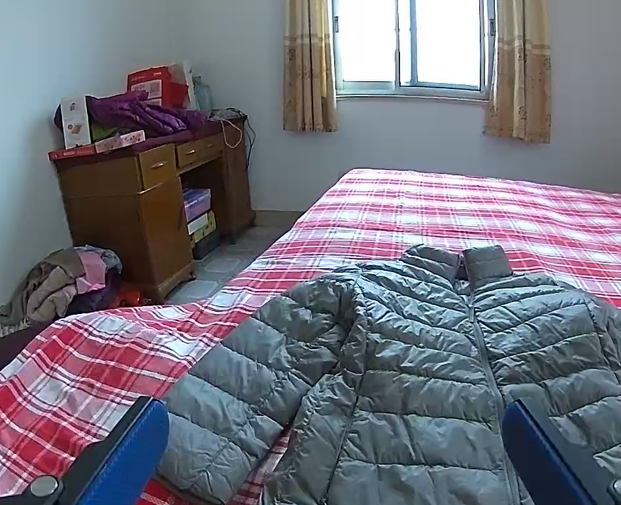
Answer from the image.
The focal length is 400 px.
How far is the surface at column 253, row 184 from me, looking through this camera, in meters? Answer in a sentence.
The range from the camera to the surface at column 253, row 184 is 2.672 meters.

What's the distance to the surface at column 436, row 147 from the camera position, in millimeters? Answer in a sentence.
Relative to the camera, the surface at column 436, row 147 sits at a depth of 2248 millimeters.

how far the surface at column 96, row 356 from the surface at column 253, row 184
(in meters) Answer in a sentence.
From the surface at column 96, row 356 to the surface at column 253, row 184 it is 2.231 meters.

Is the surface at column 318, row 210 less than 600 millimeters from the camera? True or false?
False.

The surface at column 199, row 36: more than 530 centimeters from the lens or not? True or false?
False.

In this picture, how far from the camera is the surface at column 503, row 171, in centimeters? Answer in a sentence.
Measured from the camera, the surface at column 503, row 171 is 215.7 centimeters away.

